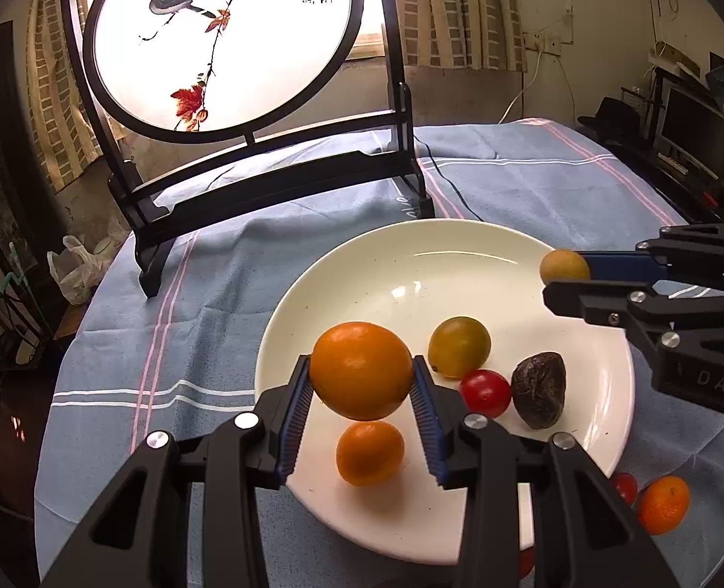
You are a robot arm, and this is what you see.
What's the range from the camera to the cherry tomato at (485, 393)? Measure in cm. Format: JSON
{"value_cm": 15.1}
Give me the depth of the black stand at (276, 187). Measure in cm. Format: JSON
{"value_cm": 32.6}
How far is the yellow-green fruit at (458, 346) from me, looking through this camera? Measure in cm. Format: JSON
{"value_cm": 17.0}
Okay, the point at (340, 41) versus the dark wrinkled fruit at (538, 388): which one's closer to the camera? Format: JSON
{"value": "dark wrinkled fruit at (538, 388)"}
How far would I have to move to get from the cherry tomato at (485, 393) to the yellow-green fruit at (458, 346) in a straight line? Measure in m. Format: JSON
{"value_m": 0.032}
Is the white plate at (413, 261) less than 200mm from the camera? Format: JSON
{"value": false}
